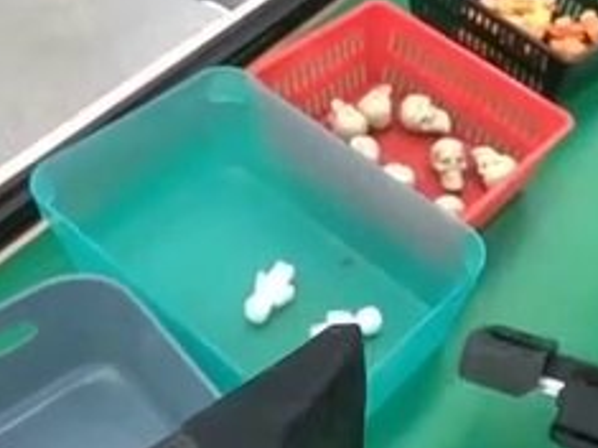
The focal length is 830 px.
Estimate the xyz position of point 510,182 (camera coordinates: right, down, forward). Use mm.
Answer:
(113, -22, 427)

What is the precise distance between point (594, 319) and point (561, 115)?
0.12m

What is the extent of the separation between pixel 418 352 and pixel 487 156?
0.15 meters

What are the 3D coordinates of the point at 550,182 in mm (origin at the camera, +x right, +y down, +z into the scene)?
(158, -26, 499)

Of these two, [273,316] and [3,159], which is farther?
[3,159]

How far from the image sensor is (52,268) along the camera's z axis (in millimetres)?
444

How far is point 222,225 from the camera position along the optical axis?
0.46 m

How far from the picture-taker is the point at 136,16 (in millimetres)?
1946

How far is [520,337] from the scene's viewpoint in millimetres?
324

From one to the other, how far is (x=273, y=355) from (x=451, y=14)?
10.57 inches

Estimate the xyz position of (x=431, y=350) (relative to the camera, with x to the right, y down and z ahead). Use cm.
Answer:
(6.6, 6.2, 40.5)

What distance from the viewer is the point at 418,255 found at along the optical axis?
16.54 inches

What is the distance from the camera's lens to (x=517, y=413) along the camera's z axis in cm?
39.6

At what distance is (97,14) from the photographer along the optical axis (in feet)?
6.38

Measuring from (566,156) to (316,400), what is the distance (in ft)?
1.53

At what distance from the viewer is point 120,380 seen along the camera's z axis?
39.9 cm

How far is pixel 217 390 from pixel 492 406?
13.7 cm

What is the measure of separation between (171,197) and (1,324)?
0.427ft

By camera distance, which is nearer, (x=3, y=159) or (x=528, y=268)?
(x=528, y=268)

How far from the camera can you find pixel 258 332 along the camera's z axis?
42.0cm
